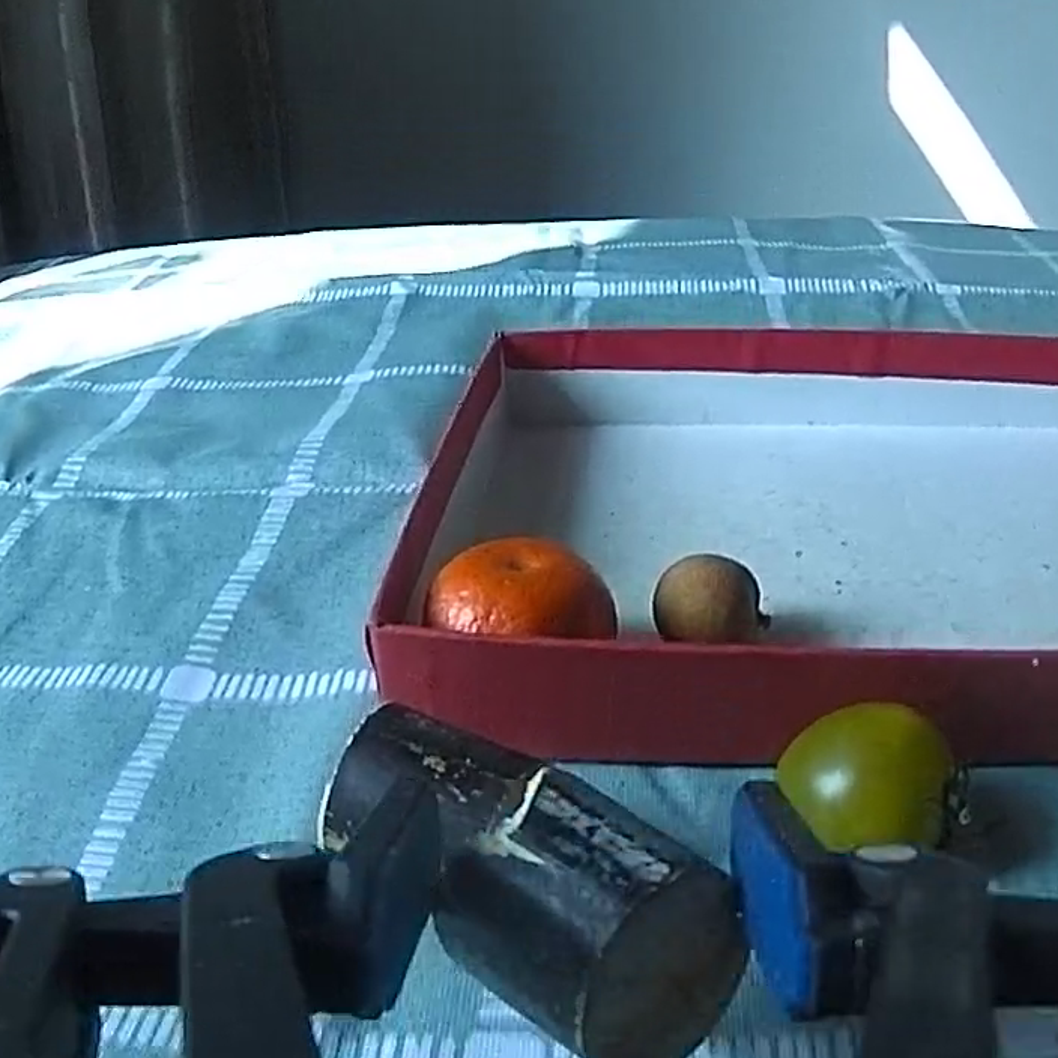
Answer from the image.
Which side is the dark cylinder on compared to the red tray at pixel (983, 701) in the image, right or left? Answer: Left
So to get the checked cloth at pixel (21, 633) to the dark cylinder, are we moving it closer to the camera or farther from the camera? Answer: Closer
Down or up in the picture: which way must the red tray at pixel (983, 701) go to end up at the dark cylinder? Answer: Down
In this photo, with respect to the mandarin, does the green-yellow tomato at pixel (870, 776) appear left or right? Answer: Right
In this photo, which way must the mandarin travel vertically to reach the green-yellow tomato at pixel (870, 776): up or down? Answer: Down
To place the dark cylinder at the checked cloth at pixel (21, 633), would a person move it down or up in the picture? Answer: Up
